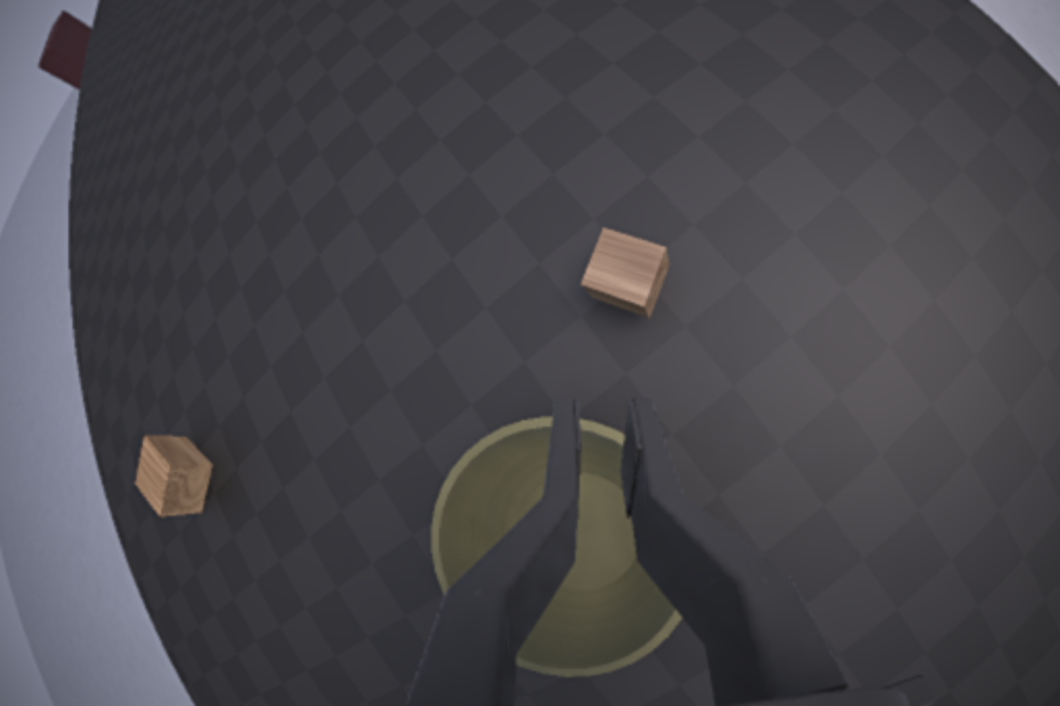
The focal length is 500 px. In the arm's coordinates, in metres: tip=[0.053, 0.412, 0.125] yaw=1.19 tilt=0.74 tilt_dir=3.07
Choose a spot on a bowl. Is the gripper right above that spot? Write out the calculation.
Bowl: pixel (605, 574)
Where the gripper would land if lowered straight down: (637, 428)
Error right in the picture ≈ -0.011 m
Error up in the picture ≈ -0.057 m
Picture right, in the arm's axes = (cos(yaw), sin(yaw)) = (cos(1.19), sin(1.19)) = (0.372, 0.928)
Picture up, in the arm's axes = (-sin(yaw), cos(yaw)) = (-0.928, 0.372)
Move = error right × picture right + error up × picture up = -0.011 × (0.372, 0.928) + (-0.057) × (-0.928, 0.372) = (0.049, -0.031) m
Target = tip + move = (0.053, 0.412) + (0.049, -0.031) = (0.102, 0.381) m
Length of the move = √(0.049² + (-0.031)²) = 0.058 m
Lined up (within 0.02 m)? 0.058 ≥ 0.02, so no
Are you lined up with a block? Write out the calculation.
Block: pixel (626, 272)
Where the gripper would land if lowered straight down: (637, 428)
Error right in the picture ≈ -0.001 m
Error up in the picture ≈ 0.053 m
Picture right, in the arm's axes = (cos(yaw), sin(yaw)) = (cos(1.19), sin(1.19)) = (0.372, 0.928)
Picture up, in the arm's axes = (-sin(yaw), cos(yaw)) = (-0.928, 0.372)
Move = error right × picture right + error up × picture up = -0.001 × (0.372, 0.928) + 0.053 × (-0.928, 0.372) = (-0.050, 0.019) m
Target = tip + move = (0.053, 0.412) + (-0.050, 0.019) = (0.003, 0.431) m
Length of the move = √((-0.050)² + 0.019²) = 0.053 m
Lined up (within 0.02 m)? 0.053 ≥ 0.02, so no
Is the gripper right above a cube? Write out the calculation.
Cube: pixel (172, 475)
Where the gripper would land if lowered straight down: (637, 428)
Error right in the picture ≈ -0.243 m
Error up in the picture ≈ -0.039 m
Picture right, in the arm's axes = (cos(yaw), sin(yaw)) = (cos(1.19), sin(1.19)) = (0.372, 0.928)
Picture up, in the arm's axes = (-sin(yaw), cos(yaw)) = (-0.928, 0.372)
Move = error right × picture right + error up × picture up = -0.243 × (0.372, 0.928) + (-0.039) × (-0.928, 0.372) = (-0.054, -0.240) m
Target = tip + move = (0.053, 0.412) + (-0.054, -0.240) = (-0.001, 0.172) m
Length of the move = √((-0.054)² + (-0.240)²) = 0.246 m
Lined up (within 0.02 m)? 0.246 ≥ 0.02, so no
